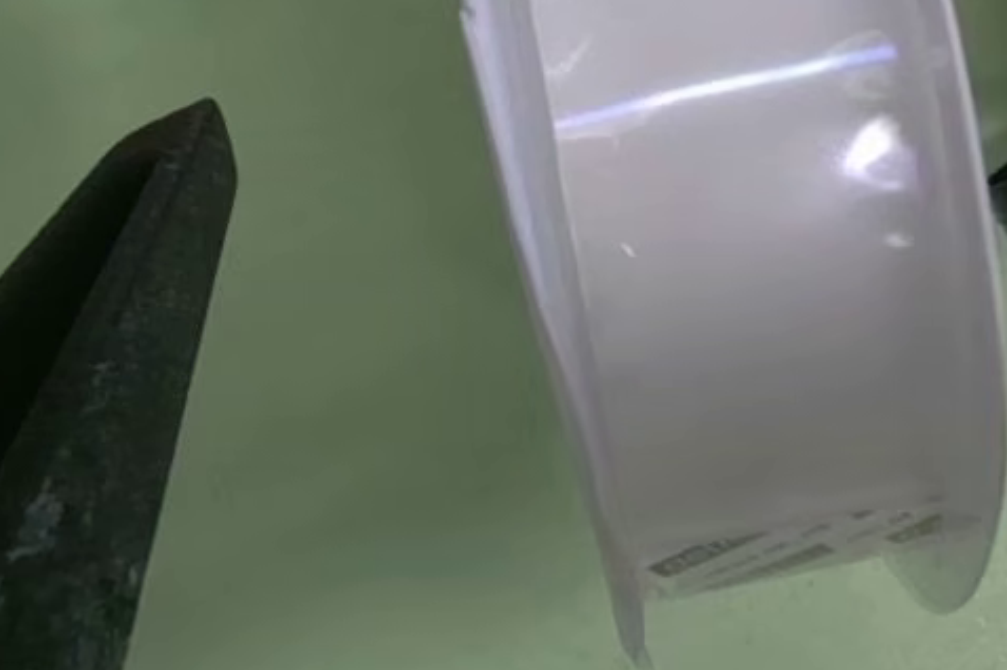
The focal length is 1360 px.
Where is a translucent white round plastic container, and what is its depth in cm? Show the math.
Position in the image: (715, 49)
Opposite edges: (504, 184), (967, 91)
Size in the image = sqrt((967 - 504)^2 + (184 - 91)^2) = 472 px
Actual size ≈ 3.7 cm
Depth = focal length * actual size / size in the image = 1360 * 3.7 / 472 = 10.7 cm
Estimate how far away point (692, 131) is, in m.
0.106
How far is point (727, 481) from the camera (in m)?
0.117
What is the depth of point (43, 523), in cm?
8.0
